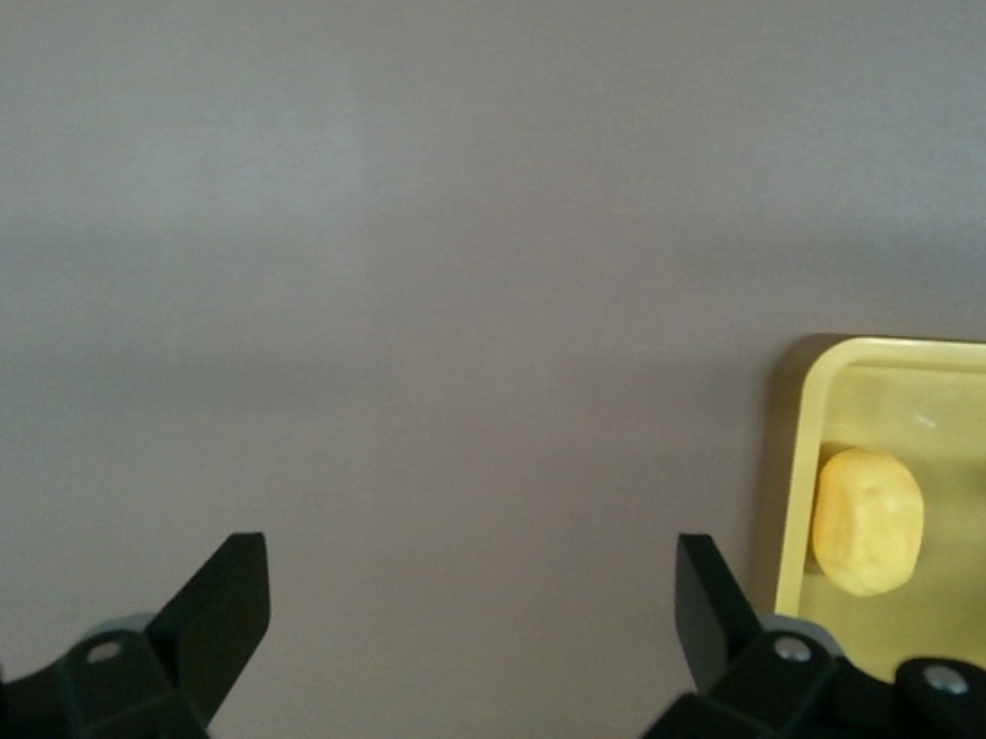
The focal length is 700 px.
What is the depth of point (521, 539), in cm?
48.5
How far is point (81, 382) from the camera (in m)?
0.49
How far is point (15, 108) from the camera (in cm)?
47.0
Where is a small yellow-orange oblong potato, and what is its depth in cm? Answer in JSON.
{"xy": [867, 532], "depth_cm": 42.2}
